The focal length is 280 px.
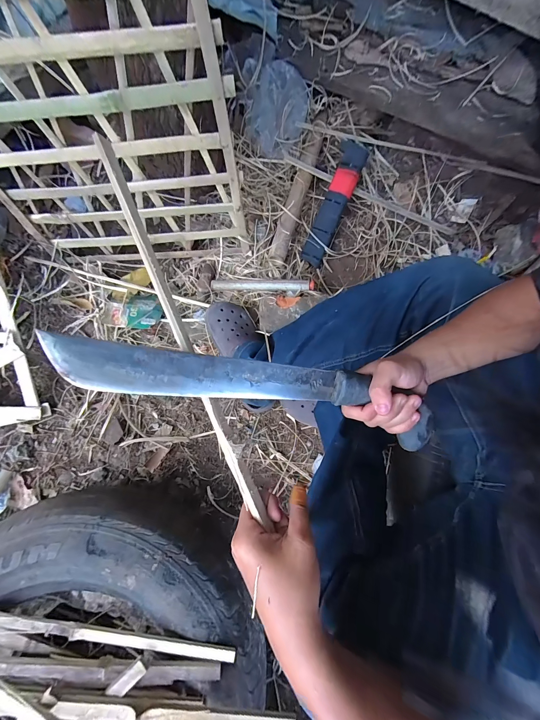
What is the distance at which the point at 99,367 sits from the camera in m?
0.23

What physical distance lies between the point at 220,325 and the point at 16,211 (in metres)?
0.51

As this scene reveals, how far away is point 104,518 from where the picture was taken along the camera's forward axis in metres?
0.44

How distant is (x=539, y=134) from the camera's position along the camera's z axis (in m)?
0.69

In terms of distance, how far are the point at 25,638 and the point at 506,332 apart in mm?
789

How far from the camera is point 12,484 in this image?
642 mm

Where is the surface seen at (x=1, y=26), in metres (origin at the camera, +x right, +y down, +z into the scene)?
(-0.384, -0.477, 0.396)

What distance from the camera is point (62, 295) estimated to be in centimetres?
74.4

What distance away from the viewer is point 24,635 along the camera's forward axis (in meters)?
0.40

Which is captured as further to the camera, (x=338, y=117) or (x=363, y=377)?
(x=338, y=117)

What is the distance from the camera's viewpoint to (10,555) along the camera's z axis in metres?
0.42

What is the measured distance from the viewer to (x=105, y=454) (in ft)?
2.14

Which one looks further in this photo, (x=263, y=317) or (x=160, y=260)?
(x=160, y=260)

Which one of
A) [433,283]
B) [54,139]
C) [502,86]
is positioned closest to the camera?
[433,283]

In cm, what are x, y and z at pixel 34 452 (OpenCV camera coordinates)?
(-56.2, 22.1, 66.1)

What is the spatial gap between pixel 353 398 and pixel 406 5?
1.13 meters

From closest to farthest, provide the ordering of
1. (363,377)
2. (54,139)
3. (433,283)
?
(363,377) → (433,283) → (54,139)

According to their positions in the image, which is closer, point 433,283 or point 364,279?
point 433,283

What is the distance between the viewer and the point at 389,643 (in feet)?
0.85

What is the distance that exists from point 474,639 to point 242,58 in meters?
1.23

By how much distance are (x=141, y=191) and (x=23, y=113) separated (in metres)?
0.20

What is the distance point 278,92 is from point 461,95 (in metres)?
0.48

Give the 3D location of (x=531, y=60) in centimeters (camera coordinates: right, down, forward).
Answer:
(61.1, -70.0, 64.7)
